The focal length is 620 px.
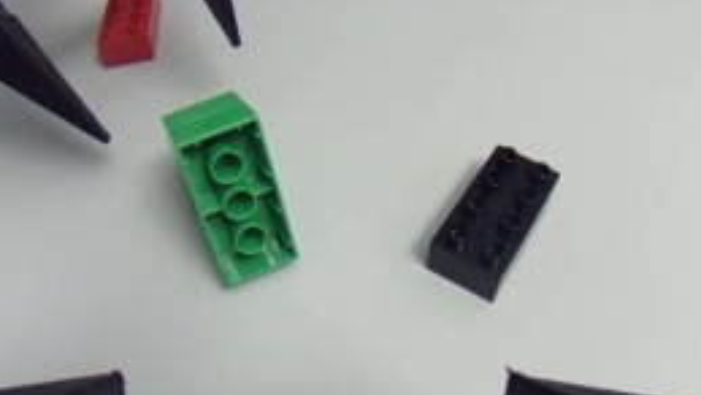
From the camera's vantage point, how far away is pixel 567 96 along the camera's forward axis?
0.316m

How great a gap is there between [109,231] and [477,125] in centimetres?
18.3

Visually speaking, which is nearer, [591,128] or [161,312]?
[161,312]

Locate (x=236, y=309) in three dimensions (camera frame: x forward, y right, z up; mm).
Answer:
(238, -45, -44)

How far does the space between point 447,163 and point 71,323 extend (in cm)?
18.2

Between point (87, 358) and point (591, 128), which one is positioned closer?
point (87, 358)

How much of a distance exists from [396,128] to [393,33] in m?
0.080

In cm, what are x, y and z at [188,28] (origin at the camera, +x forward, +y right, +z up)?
(36.2, -9.9, 10.5)

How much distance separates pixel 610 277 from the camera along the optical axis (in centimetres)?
24.4

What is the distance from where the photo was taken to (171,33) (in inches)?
14.13

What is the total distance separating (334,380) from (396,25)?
0.219m

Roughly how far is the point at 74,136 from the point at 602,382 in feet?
0.917

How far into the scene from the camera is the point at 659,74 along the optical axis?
33.0cm

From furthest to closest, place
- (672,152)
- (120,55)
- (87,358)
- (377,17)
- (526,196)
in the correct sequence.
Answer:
(377,17)
(120,55)
(672,152)
(526,196)
(87,358)

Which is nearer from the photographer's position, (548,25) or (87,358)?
(87,358)

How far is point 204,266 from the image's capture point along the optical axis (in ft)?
0.825

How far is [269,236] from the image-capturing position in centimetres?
24.0

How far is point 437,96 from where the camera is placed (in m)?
0.316

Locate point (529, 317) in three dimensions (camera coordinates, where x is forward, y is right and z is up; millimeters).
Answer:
(234, 71, -47)

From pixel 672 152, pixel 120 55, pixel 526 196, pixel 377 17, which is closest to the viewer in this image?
pixel 526 196

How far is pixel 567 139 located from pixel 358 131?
4.12 inches

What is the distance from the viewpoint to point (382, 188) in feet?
0.907

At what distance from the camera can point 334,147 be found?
11.55 inches
